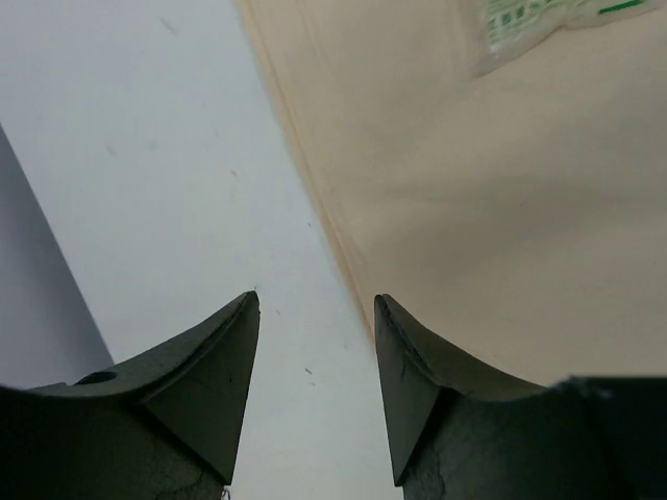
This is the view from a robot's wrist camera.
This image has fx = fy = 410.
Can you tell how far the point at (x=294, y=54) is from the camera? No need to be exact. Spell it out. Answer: twenty-seven centimetres
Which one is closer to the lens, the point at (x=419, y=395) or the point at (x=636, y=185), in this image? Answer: the point at (x=419, y=395)
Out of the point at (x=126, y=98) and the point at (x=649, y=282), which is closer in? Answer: the point at (x=649, y=282)
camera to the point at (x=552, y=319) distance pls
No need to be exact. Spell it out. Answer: twenty-five centimetres
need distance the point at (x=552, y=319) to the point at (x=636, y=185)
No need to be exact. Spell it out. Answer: nine centimetres
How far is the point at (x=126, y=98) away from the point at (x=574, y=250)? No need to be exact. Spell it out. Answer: thirty-three centimetres
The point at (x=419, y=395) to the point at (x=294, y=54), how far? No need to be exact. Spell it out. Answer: twenty-five centimetres
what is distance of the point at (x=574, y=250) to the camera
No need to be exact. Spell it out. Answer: twenty-four centimetres
